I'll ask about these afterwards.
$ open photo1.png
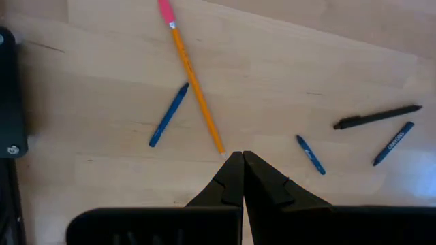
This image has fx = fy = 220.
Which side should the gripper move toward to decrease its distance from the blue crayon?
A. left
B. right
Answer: B
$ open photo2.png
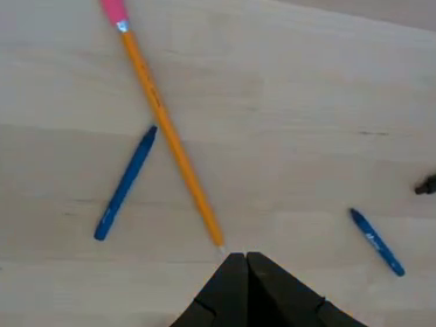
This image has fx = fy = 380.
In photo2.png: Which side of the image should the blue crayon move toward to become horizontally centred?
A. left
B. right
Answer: B
